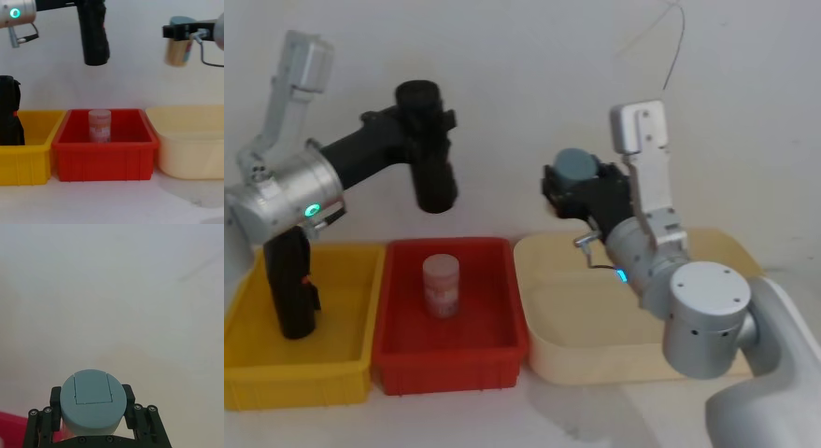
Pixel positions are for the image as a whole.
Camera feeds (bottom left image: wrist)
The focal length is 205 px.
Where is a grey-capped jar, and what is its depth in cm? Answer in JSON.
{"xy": [92, 405], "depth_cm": 14.7}
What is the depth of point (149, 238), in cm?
22.3
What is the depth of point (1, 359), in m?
0.353
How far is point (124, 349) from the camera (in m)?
0.292
